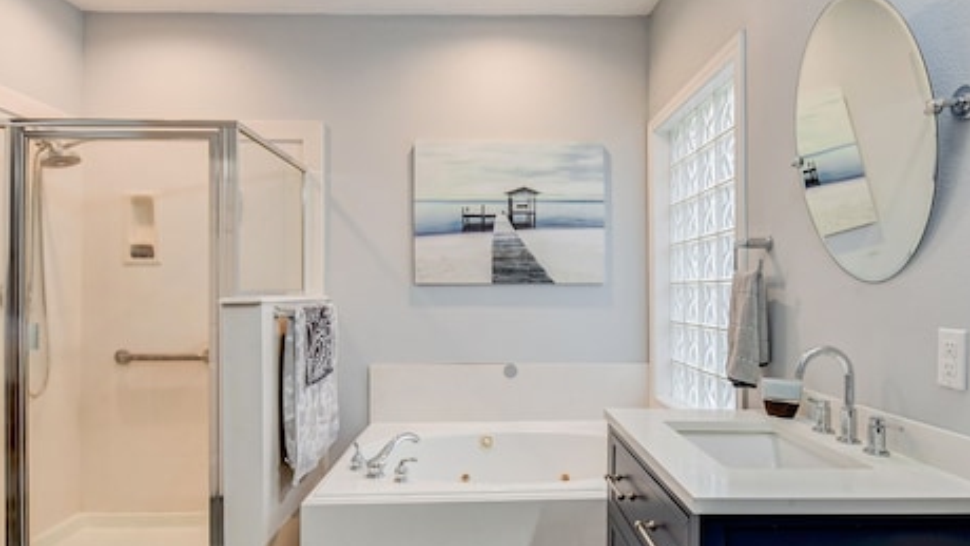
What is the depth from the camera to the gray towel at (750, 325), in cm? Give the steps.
Edge pixels: (757, 262), (750, 388)
Real size across the line of sight ≈ 38.7 cm
Size in pixels = √((757 - 750)² + (388 - 262)²) = 126 px
Focal length ≈ 630 px
Depth = focal length · real size / size in pixels = 630 · 38.7 / 126 = 193.5 cm
